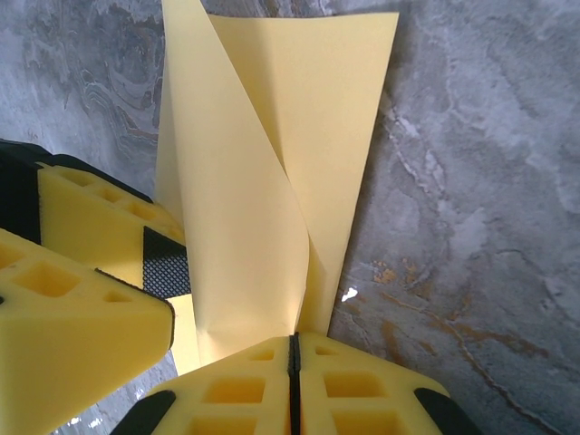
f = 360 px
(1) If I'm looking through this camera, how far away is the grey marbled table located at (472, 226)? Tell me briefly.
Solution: Maybe 6.5 cm.
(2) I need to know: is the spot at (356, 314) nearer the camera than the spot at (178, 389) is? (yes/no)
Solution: No.
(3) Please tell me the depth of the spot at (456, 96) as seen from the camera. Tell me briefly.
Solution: Looks like 6.4 cm.
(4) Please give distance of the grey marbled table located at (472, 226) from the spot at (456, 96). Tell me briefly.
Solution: Approximately 2.4 cm.
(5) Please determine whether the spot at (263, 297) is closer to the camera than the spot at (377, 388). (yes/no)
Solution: No.
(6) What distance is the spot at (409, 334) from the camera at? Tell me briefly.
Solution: Estimated at 7.5 cm.
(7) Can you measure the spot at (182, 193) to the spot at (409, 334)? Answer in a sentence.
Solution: The distance is about 8.2 cm.
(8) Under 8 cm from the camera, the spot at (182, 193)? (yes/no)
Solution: No.
